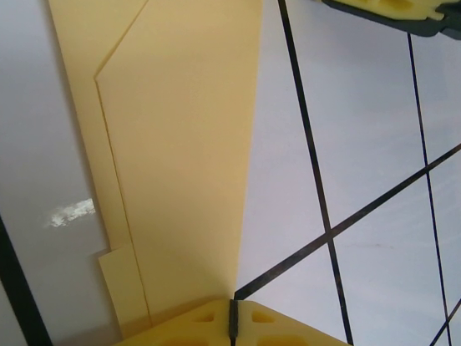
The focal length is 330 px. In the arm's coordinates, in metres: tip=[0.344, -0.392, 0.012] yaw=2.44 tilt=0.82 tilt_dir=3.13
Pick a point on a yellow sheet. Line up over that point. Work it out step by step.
Yellow sheet: at (165, 118)
Going straight down, the gripper lands at: (222, 313)
Offset right in the image ~ -0.020 m
Offset up in the image ~ 0.054 m
Image right, in the arm's axes = (cos(yaw), sin(yaw)) = (cos(2.44), sin(2.44)) = (-0.764, 0.645)
Image up, in the arm's axes = (-sin(yaw), cos(yaw)) = (-0.645, -0.764)
Move = offset right * image right + offset up * image up = -0.020 * (-0.764, 0.645) + 0.054 * (-0.645, -0.764) = (-0.020, -0.054) m
New position = tip + move = (0.344, -0.392) + (-0.020, -0.054) = (0.324, -0.446) m
Distance to move = sqrt((-0.020)**2 + (-0.054)**2) = 0.058 m
Already lined up (within 0.02 m)? 0.058 >= 0.02, so no
